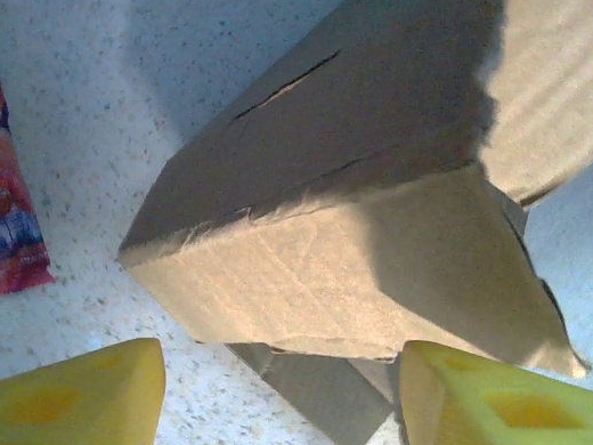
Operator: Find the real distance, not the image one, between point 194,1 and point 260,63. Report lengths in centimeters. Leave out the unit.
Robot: 6.0
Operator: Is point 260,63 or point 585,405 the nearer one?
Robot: point 585,405
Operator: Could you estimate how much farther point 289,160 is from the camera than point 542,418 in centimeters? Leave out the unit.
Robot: 4.8
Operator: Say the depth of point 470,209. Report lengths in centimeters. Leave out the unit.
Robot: 7.6
